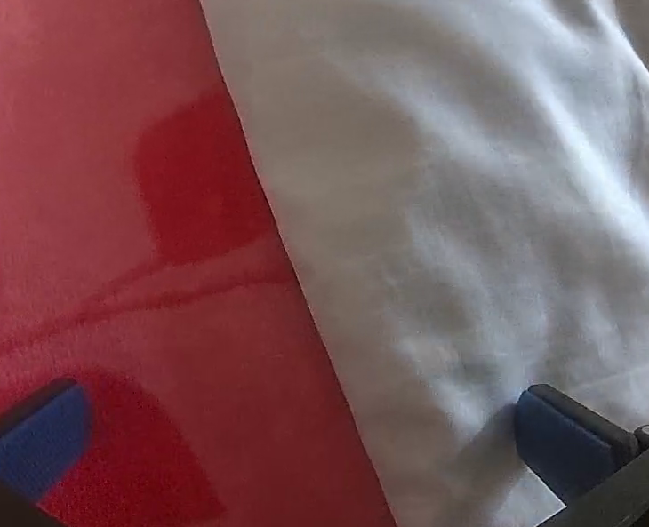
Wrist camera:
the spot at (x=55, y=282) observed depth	5.6 in
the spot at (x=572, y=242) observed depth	6.0 in
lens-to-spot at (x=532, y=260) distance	5.9 in
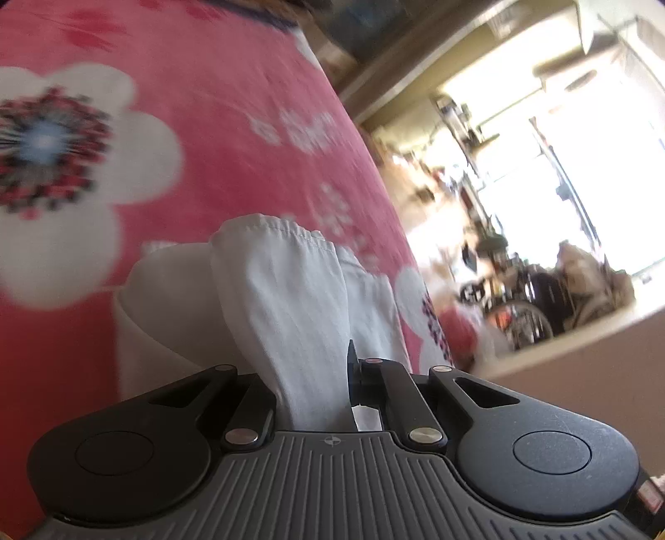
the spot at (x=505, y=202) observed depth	96.0 in
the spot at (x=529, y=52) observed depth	48.1 in
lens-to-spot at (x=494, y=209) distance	98.0 in
